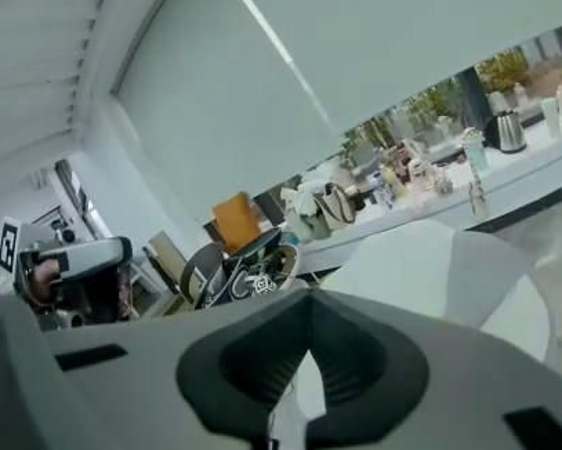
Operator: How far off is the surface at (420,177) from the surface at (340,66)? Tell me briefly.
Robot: Just about 766mm.
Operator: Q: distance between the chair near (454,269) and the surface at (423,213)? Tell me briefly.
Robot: Estimated: 461mm.
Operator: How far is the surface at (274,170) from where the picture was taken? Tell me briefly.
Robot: I'd say 1466mm.
